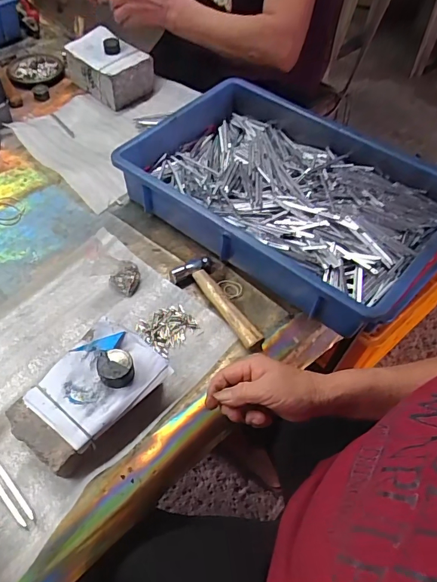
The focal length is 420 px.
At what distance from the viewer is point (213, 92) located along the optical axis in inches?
27.59

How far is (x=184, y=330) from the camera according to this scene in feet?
1.740

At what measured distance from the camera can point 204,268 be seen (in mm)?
582

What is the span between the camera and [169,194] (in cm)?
58.1

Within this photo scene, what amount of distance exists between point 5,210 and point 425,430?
627mm

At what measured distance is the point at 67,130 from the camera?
2.459 ft

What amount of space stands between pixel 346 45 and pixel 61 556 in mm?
1931

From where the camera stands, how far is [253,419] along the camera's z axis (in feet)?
1.350

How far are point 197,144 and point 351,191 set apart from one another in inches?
9.86

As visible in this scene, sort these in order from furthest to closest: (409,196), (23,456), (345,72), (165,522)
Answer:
(345,72) → (409,196) → (165,522) → (23,456)

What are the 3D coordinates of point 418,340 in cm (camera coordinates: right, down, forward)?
(50.2, 13.5, 112.8)

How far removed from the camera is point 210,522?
47.0 cm

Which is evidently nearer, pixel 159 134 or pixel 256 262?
pixel 256 262

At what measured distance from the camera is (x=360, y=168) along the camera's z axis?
65.1cm

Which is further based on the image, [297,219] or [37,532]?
[297,219]

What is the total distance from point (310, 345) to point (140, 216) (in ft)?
1.042

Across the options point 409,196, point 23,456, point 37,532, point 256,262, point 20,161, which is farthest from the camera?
point 20,161

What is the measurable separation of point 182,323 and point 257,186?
23.7cm

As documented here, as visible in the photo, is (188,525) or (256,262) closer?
(188,525)

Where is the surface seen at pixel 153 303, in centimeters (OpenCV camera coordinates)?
(-8.8, 1.8, 55.2)

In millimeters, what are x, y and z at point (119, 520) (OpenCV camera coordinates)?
(-107, 249, 412)

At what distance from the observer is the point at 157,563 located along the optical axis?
0.427 metres

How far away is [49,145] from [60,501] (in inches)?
22.46
